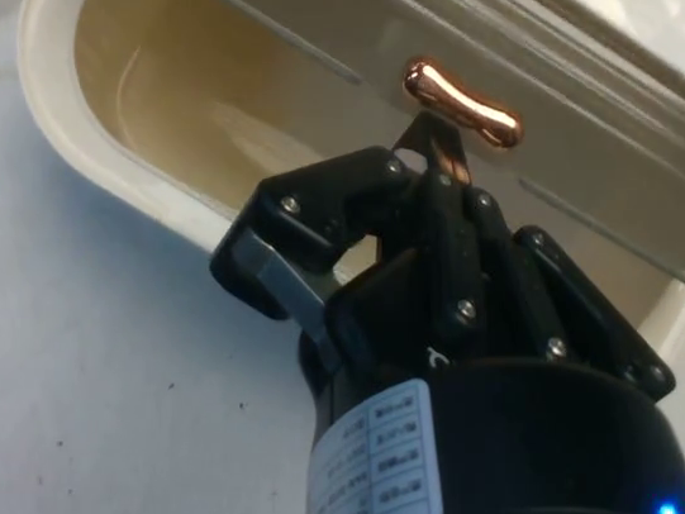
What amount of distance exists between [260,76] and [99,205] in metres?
0.127

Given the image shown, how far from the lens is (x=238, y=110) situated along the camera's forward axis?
480 millimetres

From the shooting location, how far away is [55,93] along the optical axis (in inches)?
13.19

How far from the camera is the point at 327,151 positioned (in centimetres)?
48.6

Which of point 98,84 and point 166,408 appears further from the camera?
point 166,408

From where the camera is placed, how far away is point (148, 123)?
0.473 m

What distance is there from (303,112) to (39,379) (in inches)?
9.06

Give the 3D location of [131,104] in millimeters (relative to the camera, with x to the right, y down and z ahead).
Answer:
(-129, -93, 470)

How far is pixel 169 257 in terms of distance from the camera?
47.6cm

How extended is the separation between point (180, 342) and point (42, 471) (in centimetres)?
11.2

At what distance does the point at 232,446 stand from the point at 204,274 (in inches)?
4.32

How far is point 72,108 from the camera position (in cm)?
33.7

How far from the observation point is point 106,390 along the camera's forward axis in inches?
18.54

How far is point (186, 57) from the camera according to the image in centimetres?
47.5

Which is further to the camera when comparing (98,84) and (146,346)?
(146,346)

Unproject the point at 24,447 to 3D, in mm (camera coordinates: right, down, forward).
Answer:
(-192, 115, 464)

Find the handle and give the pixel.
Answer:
[462, 103]

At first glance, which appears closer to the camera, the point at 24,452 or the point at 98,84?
the point at 98,84
